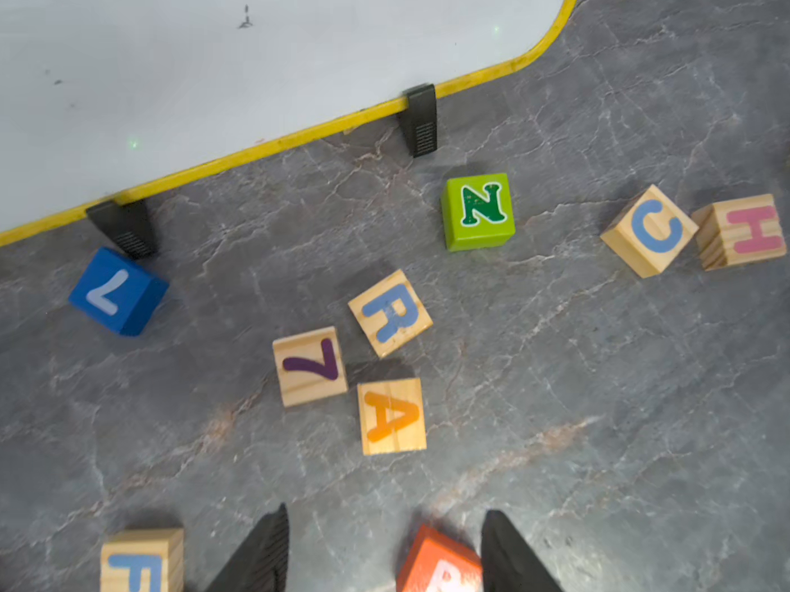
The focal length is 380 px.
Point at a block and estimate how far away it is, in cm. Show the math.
Position in the image: (116, 294)
Edges: (100, 322), (136, 264)
Size in pixels = √((136 − 100)² + (322 − 264)²) = 68 px
Actual size ≈ 3.0 cm
Distance from the camera = focal length × actual size / size in pixels = 380 × 3.0 / 68 = 16.8 cm
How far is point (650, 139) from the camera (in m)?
0.199
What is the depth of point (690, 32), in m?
0.205
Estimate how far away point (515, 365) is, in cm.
18.7
